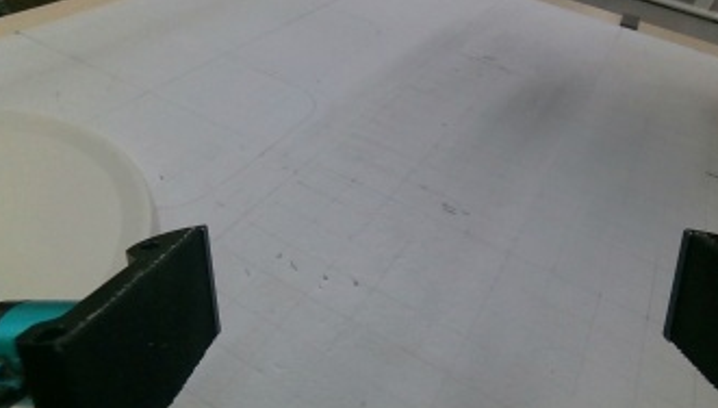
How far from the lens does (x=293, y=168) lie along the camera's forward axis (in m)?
0.280

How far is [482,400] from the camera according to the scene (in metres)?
0.181

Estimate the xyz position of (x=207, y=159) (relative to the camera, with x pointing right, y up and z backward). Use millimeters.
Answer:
(-86, 25, -279)

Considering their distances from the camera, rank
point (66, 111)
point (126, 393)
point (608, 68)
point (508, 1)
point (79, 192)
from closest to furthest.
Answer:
point (126, 393) → point (79, 192) → point (66, 111) → point (608, 68) → point (508, 1)

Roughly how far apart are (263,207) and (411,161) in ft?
0.317

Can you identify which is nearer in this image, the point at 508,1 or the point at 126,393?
the point at 126,393

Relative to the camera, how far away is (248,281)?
8.55 inches

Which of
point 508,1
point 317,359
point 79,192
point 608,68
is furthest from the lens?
point 508,1

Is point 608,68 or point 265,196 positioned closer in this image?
point 265,196

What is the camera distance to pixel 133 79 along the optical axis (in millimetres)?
336

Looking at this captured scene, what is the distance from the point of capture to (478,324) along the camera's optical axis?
20.8cm

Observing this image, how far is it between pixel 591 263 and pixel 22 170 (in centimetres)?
29.3

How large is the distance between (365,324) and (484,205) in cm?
10.9

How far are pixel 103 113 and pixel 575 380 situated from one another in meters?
0.302

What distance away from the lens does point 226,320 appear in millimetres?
201

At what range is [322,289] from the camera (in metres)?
0.216

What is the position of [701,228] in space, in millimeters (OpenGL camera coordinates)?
(209, -15, -269)

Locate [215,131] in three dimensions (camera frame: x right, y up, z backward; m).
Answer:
(-0.087, 0.045, -0.300)

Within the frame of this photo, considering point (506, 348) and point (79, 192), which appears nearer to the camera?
point (506, 348)

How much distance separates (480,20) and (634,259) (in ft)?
1.063

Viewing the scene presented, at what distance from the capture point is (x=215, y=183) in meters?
0.265

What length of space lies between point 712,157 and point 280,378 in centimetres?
34.4

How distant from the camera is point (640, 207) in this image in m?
0.280
